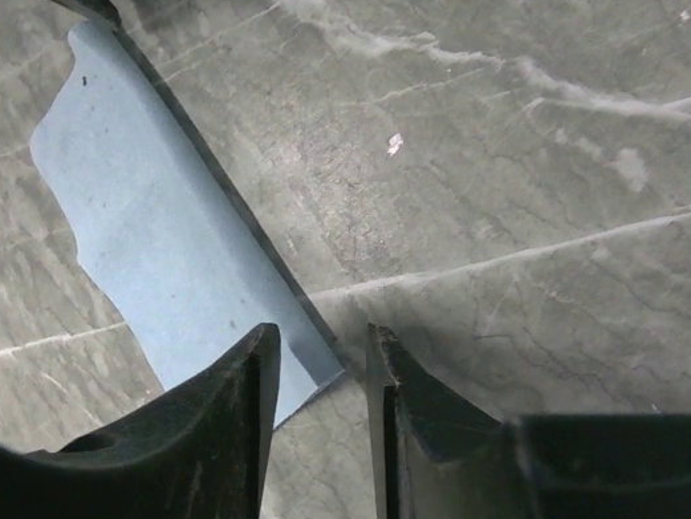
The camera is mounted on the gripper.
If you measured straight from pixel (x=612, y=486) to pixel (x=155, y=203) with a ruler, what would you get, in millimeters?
175 mm.

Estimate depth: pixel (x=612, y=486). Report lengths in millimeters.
31 mm.

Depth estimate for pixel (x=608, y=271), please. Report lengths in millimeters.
124 mm.

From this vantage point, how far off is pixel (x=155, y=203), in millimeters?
186 mm.

